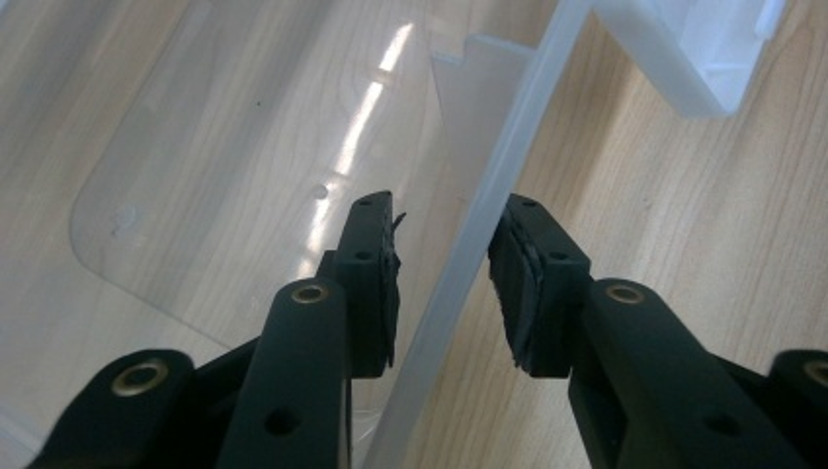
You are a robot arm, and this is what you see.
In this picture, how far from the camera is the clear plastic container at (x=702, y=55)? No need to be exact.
4 inches

